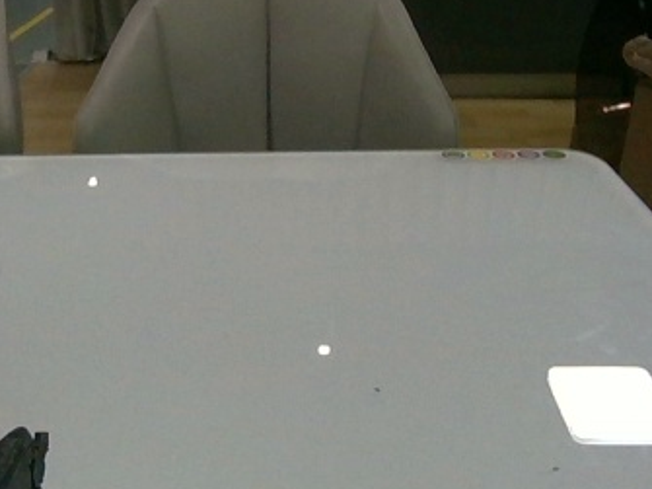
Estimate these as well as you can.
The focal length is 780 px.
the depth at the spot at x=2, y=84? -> That's 97.0 centimetres.
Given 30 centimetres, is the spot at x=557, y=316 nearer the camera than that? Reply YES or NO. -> NO
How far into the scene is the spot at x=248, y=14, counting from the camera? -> I'd say 100.8 centimetres.
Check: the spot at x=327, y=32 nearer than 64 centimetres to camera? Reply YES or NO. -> NO
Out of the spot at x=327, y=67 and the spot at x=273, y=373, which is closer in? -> The spot at x=273, y=373 is nearer the lens.
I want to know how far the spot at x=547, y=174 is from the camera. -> Estimated at 85.3 centimetres.
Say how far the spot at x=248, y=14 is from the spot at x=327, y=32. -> About 10.6 centimetres, straight-line.
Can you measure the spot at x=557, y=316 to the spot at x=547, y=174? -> Approximately 28.0 centimetres.
